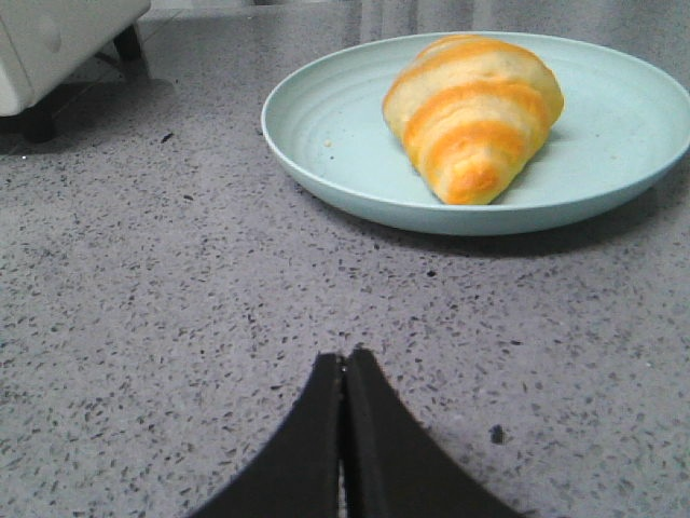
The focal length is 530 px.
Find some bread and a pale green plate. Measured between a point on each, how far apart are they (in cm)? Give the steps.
Bread: pixel (473, 113), depth ≈ 22.4 cm
Pale green plate: pixel (325, 141), depth ≈ 28.7 cm
Gap in the image plane ≈ 6.6 cm
Depth gap = 28.7 - 22.4 = 6.3 cm
Total distance = √(gap in the image plane² + depth gap²) = √(6.6² + 6.3²) = 9.1 cm
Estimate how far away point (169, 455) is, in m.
0.15
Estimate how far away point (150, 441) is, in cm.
15.4
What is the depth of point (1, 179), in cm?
28.8
